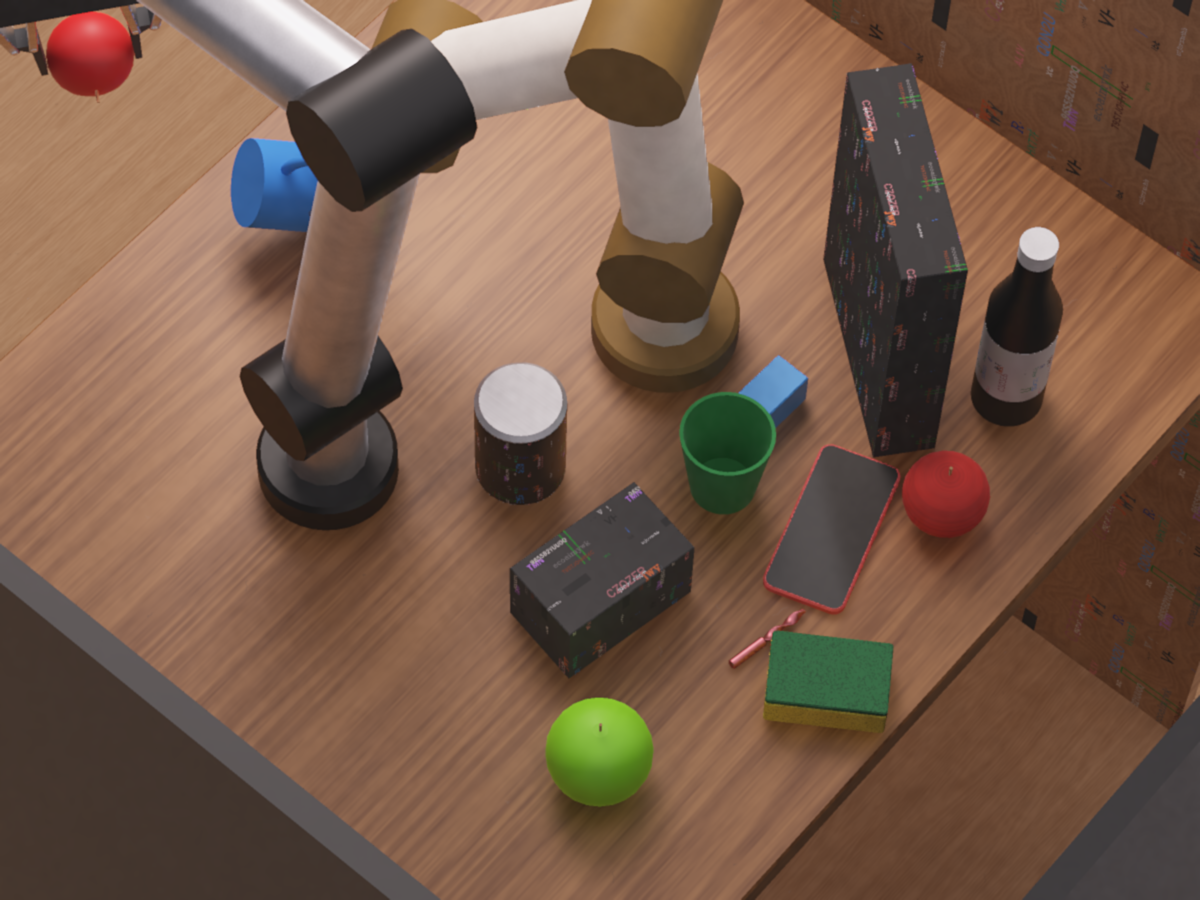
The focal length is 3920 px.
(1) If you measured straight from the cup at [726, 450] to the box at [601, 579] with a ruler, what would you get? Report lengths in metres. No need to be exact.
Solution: 0.2 meters
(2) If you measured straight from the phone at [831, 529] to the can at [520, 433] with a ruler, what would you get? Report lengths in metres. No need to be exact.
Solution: 0.3 meters
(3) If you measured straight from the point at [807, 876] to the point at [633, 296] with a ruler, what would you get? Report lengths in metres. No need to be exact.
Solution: 1.1 meters
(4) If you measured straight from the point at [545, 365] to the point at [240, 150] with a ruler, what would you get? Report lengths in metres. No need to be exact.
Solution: 0.3 meters
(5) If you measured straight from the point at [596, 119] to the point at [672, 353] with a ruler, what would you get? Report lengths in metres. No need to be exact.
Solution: 0.3 meters
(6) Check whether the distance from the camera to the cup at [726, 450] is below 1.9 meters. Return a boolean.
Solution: false
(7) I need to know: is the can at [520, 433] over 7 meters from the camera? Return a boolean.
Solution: false
